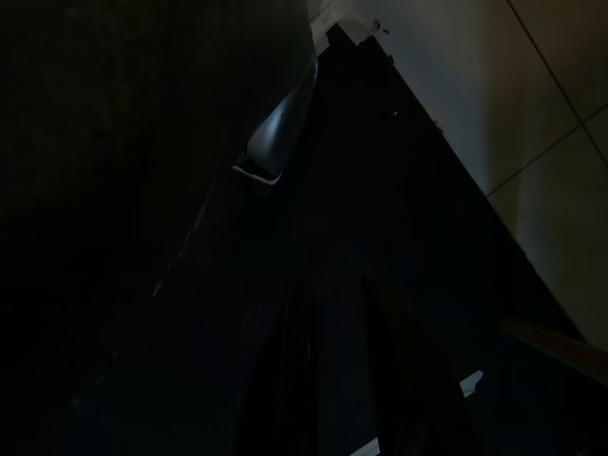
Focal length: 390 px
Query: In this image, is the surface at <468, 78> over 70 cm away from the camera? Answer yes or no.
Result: No
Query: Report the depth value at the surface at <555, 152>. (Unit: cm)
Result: 60.3 cm
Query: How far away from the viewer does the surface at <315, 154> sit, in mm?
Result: 589 mm
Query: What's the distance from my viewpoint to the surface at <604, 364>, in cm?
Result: 46.2 cm
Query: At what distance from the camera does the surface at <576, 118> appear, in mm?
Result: 591 mm
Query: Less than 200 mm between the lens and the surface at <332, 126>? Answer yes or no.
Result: No
